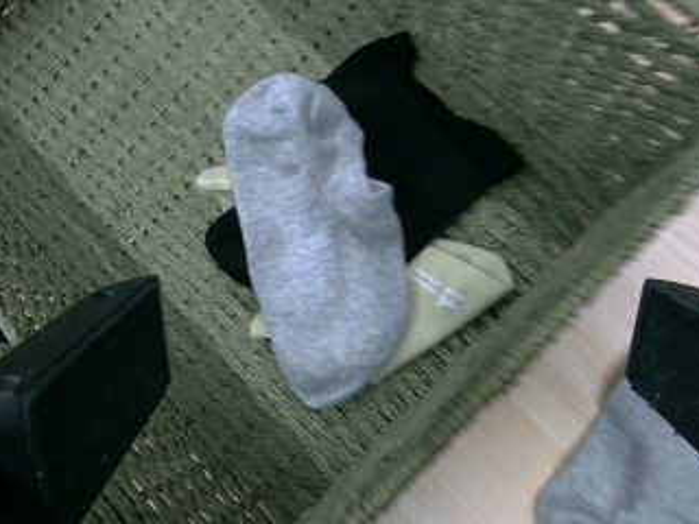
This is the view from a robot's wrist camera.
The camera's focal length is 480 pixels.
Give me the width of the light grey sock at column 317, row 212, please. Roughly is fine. Best guess: 70 millimetres.
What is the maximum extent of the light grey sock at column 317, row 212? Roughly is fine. around 146 millimetres
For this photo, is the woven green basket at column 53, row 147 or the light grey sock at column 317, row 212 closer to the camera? That's the light grey sock.
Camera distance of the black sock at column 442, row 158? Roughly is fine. Around 245 millimetres.
